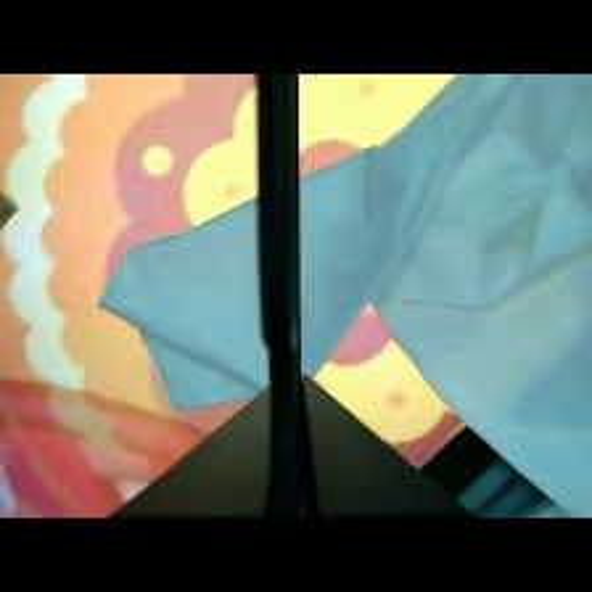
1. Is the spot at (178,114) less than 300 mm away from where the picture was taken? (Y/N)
N
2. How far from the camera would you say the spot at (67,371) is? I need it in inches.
16.0 in
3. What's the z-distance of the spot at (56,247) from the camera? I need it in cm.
39.1 cm
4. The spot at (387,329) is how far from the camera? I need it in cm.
38.9 cm
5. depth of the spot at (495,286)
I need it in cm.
38.2 cm
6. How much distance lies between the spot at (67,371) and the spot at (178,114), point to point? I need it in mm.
176 mm
